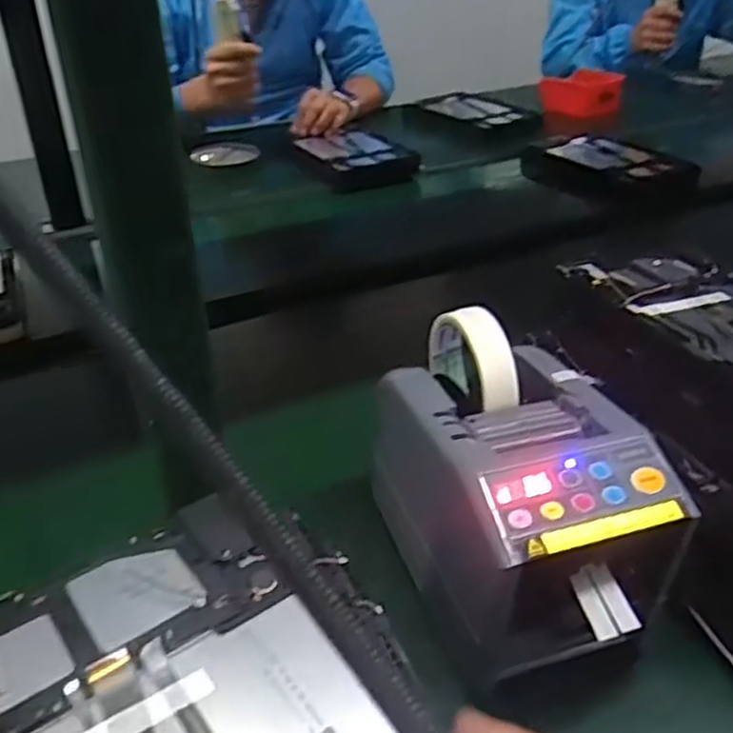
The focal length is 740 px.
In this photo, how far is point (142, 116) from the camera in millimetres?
338

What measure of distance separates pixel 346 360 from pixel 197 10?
719 millimetres

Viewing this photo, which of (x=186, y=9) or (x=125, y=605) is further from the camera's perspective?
(x=186, y=9)

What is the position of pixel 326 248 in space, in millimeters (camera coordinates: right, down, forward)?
(-82, -238, 1502)

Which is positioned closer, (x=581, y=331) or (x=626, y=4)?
(x=581, y=331)

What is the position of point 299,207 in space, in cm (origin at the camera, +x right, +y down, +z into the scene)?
(-13.3, -31.6, 146.9)

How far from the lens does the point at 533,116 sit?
140.9 centimetres

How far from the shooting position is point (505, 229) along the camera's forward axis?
4.496ft

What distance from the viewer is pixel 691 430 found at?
1.511ft

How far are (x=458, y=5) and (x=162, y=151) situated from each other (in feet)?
6.195

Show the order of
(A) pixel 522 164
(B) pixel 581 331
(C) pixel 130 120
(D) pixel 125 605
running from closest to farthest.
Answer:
(D) pixel 125 605
(C) pixel 130 120
(B) pixel 581 331
(A) pixel 522 164

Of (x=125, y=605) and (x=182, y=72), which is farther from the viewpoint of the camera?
(x=182, y=72)

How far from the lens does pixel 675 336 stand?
46.6 centimetres

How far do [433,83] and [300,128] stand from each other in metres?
0.952

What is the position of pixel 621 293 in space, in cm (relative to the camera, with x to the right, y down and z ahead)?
(17.4, -5.0, 50.8)

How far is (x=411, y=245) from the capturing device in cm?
146.7

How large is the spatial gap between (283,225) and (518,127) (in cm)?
49.1

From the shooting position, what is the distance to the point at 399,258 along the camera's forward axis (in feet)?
4.873

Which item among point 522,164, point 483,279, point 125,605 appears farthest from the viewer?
point 483,279

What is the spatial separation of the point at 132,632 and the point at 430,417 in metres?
0.195

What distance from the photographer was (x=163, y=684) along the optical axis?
0.252 metres

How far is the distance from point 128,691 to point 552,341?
1.326 feet

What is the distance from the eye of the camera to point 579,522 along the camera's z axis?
341 mm
